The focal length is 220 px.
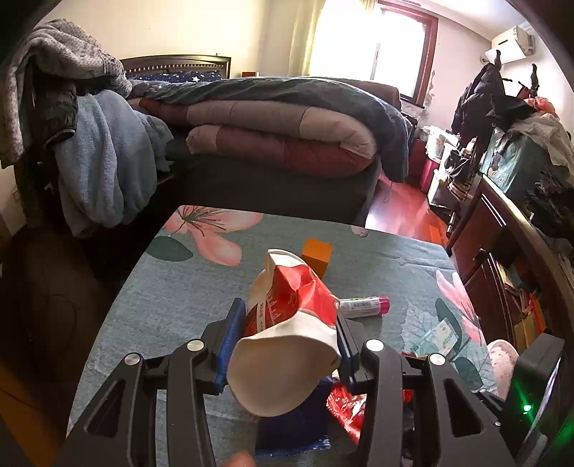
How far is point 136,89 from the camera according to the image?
640mm

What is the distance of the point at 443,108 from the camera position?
1.821m

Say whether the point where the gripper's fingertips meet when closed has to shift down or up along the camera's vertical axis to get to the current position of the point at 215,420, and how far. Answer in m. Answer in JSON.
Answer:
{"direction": "down", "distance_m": 0.118}

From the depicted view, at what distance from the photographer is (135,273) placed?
245mm

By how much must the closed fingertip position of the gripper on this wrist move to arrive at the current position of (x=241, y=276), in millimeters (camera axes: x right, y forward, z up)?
(-53, 139, -3)

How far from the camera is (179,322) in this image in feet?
0.688

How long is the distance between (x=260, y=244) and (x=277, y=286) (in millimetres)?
216

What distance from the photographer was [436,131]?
1639mm

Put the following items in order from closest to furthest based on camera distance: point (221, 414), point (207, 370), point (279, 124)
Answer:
point (207, 370) < point (221, 414) < point (279, 124)

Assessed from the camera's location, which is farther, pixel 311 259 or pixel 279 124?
pixel 279 124

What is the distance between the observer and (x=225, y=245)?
307mm

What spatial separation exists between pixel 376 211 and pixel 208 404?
5.214 ft

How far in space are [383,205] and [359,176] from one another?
1.257 m

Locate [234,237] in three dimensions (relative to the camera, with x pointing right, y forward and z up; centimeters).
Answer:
(-7.3, 32.1, 1.3)

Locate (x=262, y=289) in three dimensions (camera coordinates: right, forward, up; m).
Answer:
(-0.011, 0.114, -0.022)

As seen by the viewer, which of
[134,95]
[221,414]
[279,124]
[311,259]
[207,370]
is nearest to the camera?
[207,370]

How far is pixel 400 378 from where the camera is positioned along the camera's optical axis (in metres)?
0.054

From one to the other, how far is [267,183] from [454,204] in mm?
1758

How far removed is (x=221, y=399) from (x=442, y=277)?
1.269 ft

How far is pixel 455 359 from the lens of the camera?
0.653 ft

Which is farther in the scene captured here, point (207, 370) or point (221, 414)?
point (221, 414)

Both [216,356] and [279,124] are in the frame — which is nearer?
[216,356]

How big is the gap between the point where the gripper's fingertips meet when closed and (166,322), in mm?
155

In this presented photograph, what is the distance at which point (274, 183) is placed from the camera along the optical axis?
0.550 metres

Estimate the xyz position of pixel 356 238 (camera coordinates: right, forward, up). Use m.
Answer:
(0.123, 0.360, 0.014)

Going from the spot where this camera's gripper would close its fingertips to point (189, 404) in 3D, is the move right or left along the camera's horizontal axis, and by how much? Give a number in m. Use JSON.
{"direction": "left", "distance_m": 0.026}

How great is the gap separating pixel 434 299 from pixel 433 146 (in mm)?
2278
